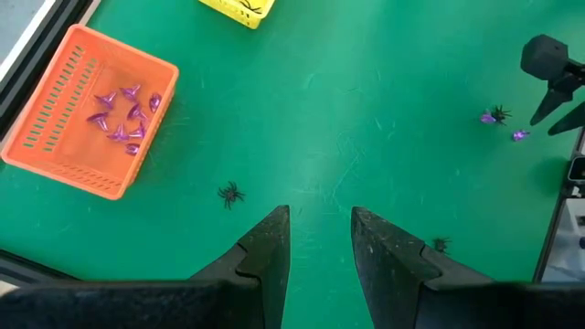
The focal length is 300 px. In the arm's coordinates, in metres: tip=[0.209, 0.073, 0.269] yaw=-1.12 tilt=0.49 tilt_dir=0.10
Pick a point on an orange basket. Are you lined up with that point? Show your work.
Orange basket: pixel (87, 110)
Where the gripper would land: (264, 206)
Gap right in the picture ≈ -0.209 m
Gap up in the picture ≈ 0.111 m
Picture right, in the arm's axes = (cos(yaw), sin(yaw)) = (cos(-1.12), sin(-1.12)) = (0.436, -0.900)
Picture up, in the arm's axes = (-sin(yaw), cos(yaw)) = (0.900, 0.436)
Move = gap right × picture right + gap up × picture up = -0.209 × (0.436, -0.900) + 0.111 × (0.900, 0.436) = (0.009, 0.236) m
New position = tip + move = (0.209, 0.073) + (0.009, 0.236) = (0.218, 0.309) m
Length of the move = √(0.009² + 0.236²) = 0.236 m
Lined up (within 0.02 m)? 0.236 ≥ 0.02, so no
